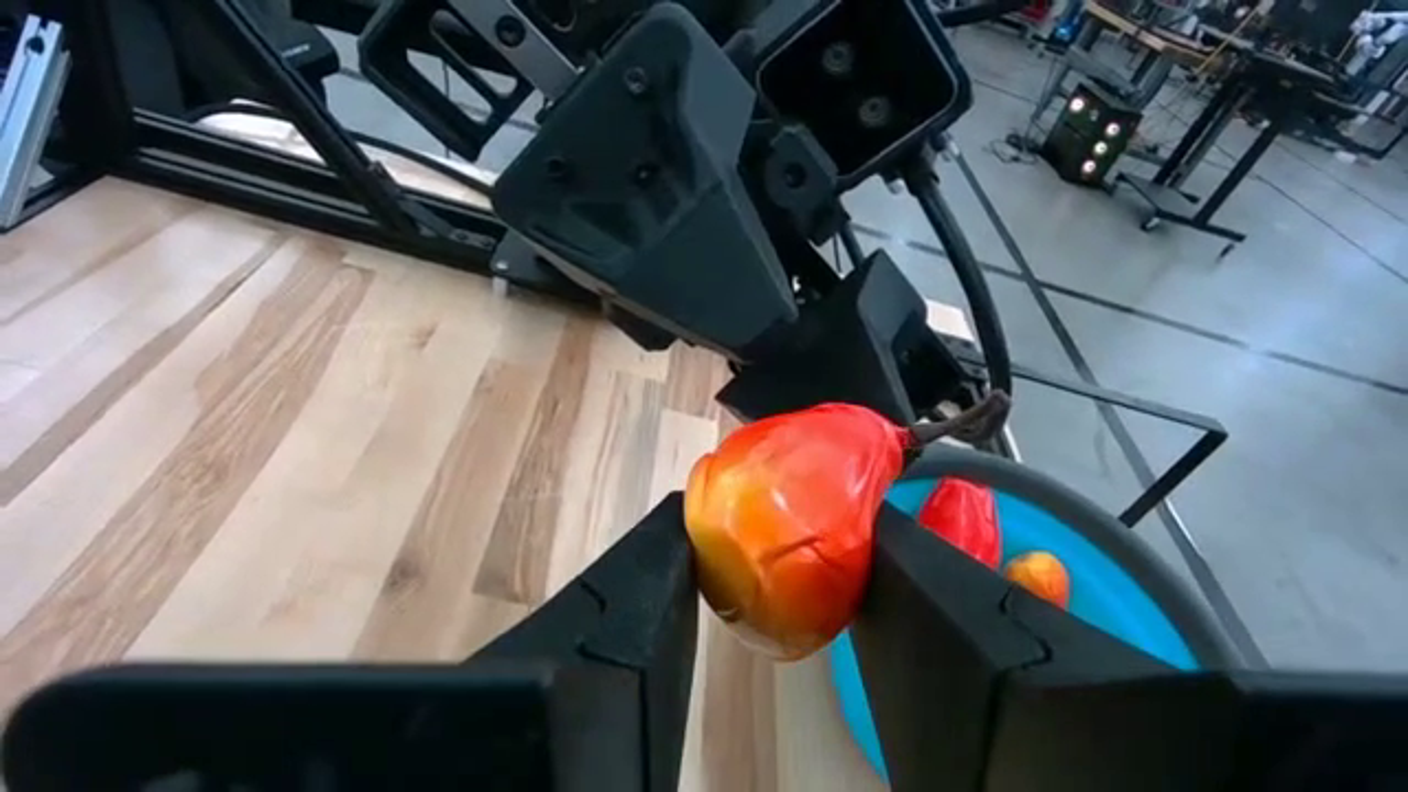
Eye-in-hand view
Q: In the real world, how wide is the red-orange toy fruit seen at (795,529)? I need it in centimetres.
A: 2.4 cm
